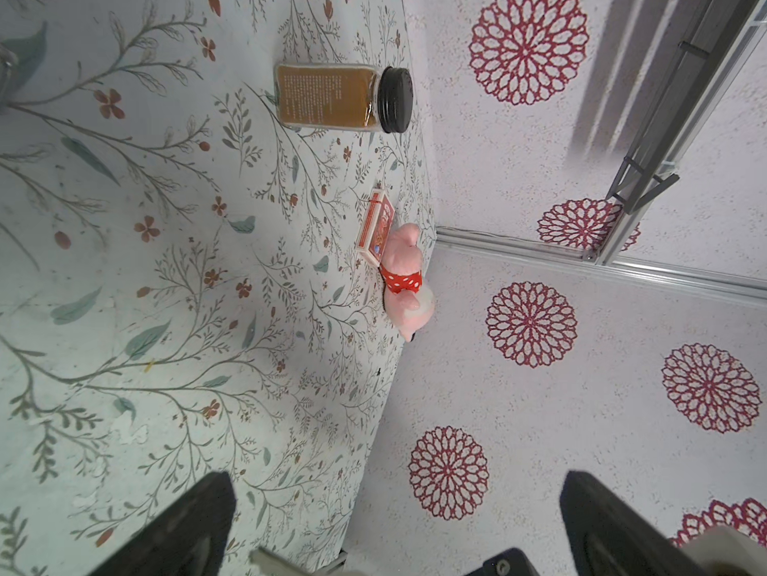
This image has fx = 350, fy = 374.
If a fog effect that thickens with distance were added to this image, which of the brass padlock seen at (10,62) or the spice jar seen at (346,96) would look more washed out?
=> The spice jar.
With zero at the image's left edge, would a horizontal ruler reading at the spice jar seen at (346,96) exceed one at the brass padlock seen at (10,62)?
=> Yes.
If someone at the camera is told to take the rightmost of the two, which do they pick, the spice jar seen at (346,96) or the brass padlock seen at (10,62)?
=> The spice jar.
